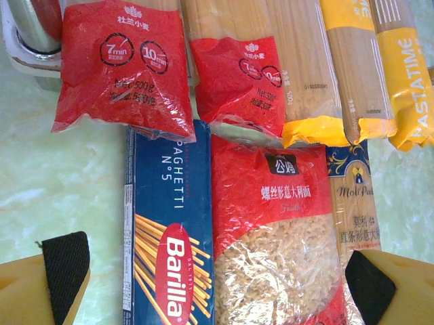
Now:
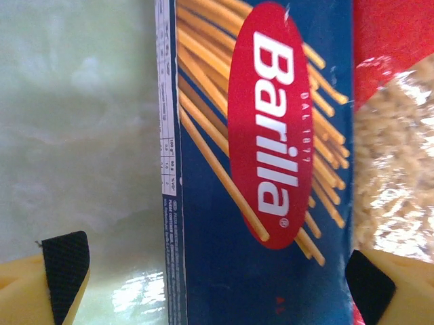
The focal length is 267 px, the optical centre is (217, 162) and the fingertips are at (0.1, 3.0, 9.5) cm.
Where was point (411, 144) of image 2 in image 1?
[243, 272]
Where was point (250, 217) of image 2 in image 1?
[164, 318]
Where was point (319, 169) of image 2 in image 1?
[196, 291]
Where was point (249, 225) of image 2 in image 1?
[163, 322]
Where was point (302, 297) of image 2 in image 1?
out of view
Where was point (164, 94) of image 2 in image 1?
[127, 261]
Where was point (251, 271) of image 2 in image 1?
out of view
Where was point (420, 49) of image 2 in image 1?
[242, 230]
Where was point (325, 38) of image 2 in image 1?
[199, 232]
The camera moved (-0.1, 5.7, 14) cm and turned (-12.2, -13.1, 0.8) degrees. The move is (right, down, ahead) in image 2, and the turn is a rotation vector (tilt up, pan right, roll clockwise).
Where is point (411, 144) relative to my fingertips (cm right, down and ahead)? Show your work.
In image 1: (243, 272)
Lens distortion: small
Without the rotation = (243, 272) rotated by (12.2, 13.1, -0.8) degrees = (305, 213)
Shift in x = 305 - 411 = -106 px
Pixels from centre = 305 - 217 = 88 px
Depth = (focal length * move right - pixels from centre * move ahead) / shift = (267 * (-0.1) - 88 * 14) / (-106) = (-26.7 - 1232) / (-106) = -1258.7 / (-106) = 11.9 cm
Right of the camera ~ 8.8 cm
Down from the camera ~ -0.8 cm
Offset = (right, down, depth) - fingertips = (8.8, -0.8, 11.9) - (0.1, 3.0, 9.5) = (8.7, -3.8, 2.4) cm
Between the fingers? no
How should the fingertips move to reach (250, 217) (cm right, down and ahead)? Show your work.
In image 1: (164, 318)
Lens distortion: small, but the parallax is too slight for a reliable depth
Estimated depth ~ 9.0 cm
Right of the camera = (x - centre x) * depth / focal length = (250 - 217) * 9.0 / 267 = 1.1 cm
Down from the camera = (y - centre y) * depth / focal length = (217 - 162) * 9.0 / 267 = 1.9 cm
Offset = (right, down, depth) - fingertips = (1.1, 1.9, 9.0) - (0.1, 3.0, 9.5) = (1.0, -1.1, -0.5) cm
Between the fingers? maybe
